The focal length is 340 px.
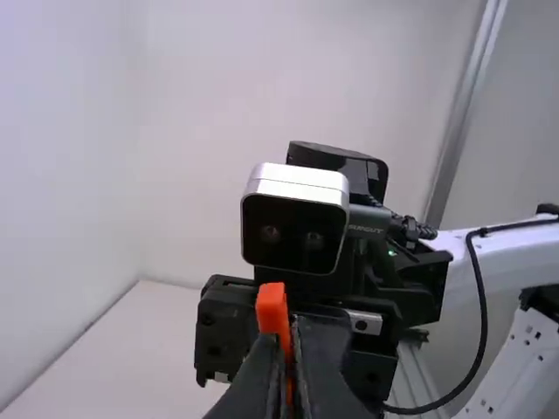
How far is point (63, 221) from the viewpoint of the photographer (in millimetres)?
670

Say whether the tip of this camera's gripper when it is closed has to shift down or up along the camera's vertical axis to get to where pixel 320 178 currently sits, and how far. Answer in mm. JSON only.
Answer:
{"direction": "up", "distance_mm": 49}

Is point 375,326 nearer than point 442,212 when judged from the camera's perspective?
Yes

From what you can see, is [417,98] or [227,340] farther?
[417,98]

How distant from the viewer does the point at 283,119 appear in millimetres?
865

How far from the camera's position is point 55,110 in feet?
1.994

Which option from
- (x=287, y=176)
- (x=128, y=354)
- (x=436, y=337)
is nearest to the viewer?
(x=287, y=176)

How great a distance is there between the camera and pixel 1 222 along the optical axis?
0.532m

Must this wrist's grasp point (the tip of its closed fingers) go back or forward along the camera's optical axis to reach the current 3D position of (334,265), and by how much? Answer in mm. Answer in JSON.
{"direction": "forward", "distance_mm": 56}

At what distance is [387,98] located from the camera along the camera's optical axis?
826mm

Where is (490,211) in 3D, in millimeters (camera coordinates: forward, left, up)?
(833, -500, 3)

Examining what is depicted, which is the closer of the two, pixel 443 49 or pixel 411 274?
pixel 411 274

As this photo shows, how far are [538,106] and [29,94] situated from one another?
1003mm

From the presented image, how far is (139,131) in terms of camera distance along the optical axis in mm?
912

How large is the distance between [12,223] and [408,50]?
86.9 centimetres

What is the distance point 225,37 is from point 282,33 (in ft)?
0.458

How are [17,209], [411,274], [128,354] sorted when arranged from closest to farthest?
[411,274] → [17,209] → [128,354]

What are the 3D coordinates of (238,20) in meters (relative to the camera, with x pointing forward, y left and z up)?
(0.812, 0.118, 0.462)

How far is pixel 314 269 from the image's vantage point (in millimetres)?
153

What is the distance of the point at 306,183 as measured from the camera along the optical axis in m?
0.140

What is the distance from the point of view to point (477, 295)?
0.304 m

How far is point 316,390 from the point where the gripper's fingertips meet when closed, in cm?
3.7

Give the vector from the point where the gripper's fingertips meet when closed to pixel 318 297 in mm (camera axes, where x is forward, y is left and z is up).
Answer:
(86, -16, -10)

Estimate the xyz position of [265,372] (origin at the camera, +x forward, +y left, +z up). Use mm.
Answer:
(64, 4, -30)

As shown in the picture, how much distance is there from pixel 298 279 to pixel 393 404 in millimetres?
631

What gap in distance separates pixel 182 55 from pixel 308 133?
0.372 m

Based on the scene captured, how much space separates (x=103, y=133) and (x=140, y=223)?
313mm
